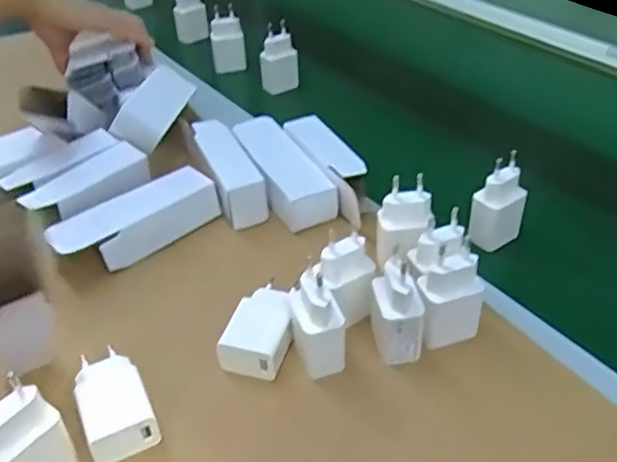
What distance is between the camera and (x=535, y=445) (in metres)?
0.37

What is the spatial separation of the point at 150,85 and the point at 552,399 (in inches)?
17.00

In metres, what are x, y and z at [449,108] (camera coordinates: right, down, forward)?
(0.181, -0.157, 0.824)

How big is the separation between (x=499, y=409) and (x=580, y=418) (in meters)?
0.04

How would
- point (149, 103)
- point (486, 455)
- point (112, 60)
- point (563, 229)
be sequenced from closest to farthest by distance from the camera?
point (486, 455), point (149, 103), point (112, 60), point (563, 229)

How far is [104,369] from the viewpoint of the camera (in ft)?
1.33

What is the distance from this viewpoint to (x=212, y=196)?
21.18 inches

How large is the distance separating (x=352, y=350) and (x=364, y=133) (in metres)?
0.43

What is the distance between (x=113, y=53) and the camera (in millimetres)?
678

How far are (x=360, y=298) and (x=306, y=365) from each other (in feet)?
0.19

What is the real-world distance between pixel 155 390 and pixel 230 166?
189 mm

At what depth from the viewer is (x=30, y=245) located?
0.37 meters

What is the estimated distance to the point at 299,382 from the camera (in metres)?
0.42

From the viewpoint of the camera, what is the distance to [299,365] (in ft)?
1.40

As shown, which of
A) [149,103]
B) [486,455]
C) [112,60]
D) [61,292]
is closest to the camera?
[486,455]

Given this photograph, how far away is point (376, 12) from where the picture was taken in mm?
1124

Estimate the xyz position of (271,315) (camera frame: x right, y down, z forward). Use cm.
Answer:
(-2.5, 5.6, 43.1)

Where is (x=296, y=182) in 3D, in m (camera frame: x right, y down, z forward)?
(-0.010, -0.040, 0.531)

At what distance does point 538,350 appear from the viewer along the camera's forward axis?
402mm

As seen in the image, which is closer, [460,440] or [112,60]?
[460,440]

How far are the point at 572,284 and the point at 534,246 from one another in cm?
6.7

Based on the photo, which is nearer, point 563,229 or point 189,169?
point 189,169
